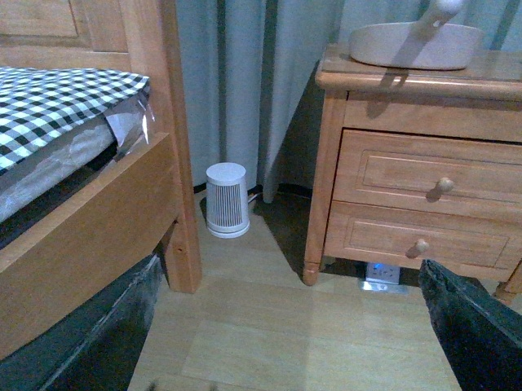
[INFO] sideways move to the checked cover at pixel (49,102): Left: 231 mm.
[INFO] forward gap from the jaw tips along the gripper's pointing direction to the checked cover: 270 mm.
